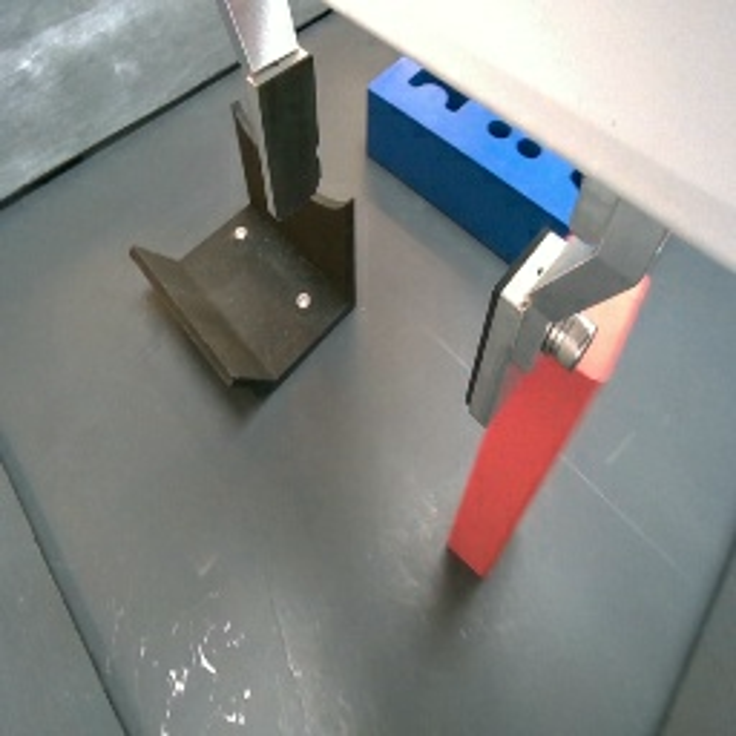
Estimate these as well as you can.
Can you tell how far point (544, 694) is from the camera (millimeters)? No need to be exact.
226
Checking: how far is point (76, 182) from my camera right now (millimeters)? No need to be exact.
402
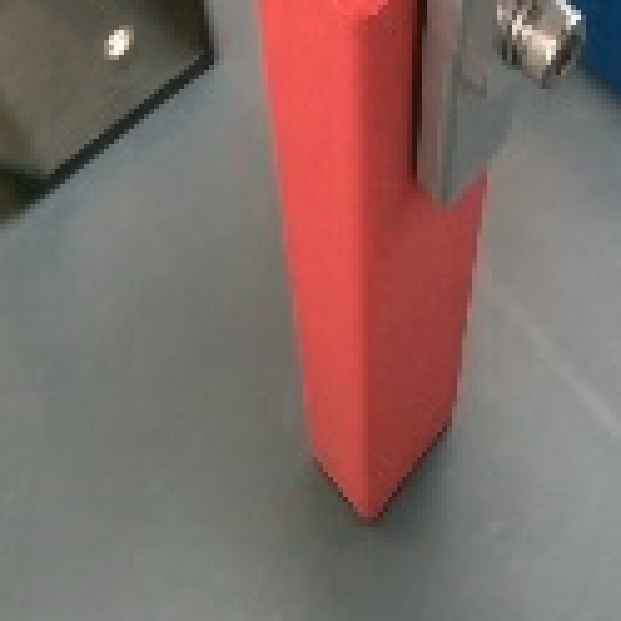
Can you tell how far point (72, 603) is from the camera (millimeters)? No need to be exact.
237
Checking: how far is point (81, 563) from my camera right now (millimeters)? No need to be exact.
241
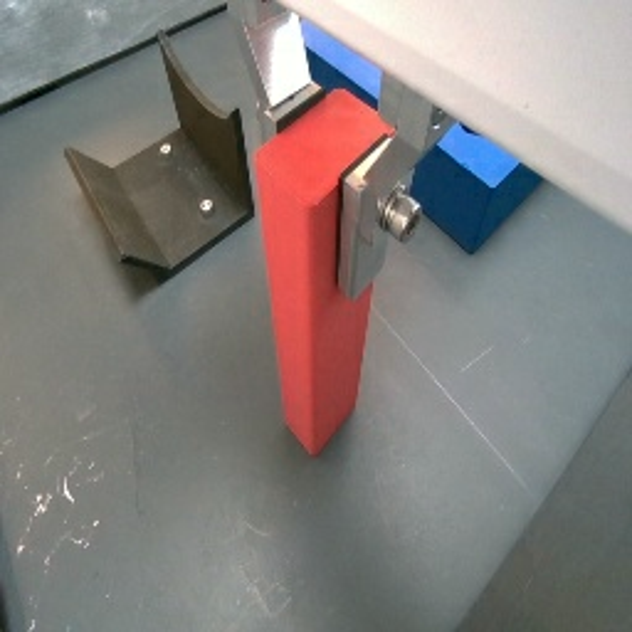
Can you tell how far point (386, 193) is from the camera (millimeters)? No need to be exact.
117
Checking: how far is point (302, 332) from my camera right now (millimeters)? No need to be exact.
161
